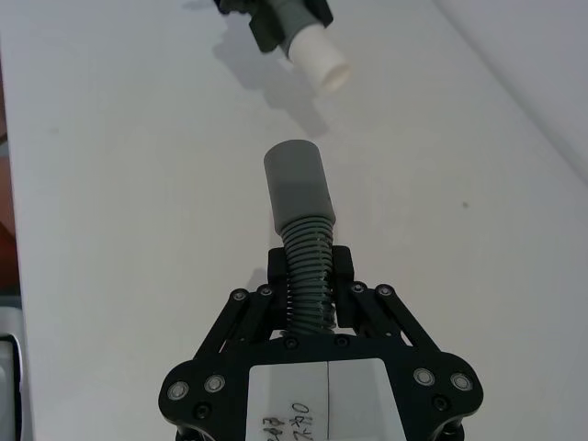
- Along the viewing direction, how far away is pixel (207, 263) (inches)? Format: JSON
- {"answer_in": 9.0}
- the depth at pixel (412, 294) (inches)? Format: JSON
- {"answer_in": 9.5}
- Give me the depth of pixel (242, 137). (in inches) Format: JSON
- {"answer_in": 10.9}
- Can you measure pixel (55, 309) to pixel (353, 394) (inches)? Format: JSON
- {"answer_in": 7.3}
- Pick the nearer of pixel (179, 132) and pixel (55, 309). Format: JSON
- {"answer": "pixel (55, 309)"}
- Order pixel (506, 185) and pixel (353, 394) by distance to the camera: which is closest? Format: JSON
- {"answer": "pixel (353, 394)"}
